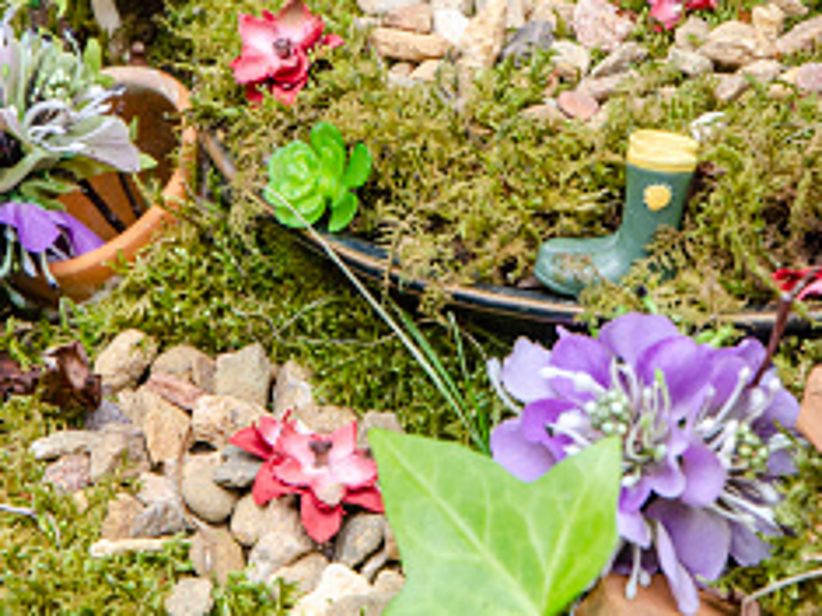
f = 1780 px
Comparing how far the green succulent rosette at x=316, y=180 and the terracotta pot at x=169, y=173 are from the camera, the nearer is the green succulent rosette.
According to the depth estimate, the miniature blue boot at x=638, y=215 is 37.5 cm from the camera.
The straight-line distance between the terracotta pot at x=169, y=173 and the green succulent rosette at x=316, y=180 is 10.3 cm.
